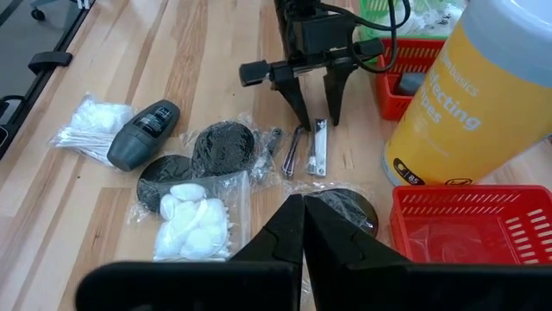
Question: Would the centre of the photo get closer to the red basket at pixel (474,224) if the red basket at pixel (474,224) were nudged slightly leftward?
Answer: yes

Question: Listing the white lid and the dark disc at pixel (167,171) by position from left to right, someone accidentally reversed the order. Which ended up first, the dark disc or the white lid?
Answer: the white lid

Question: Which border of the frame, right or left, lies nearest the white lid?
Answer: right

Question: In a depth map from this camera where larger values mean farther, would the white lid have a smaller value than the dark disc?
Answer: yes

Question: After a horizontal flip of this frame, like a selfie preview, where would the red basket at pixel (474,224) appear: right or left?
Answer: left

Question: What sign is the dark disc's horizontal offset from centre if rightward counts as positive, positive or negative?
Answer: negative

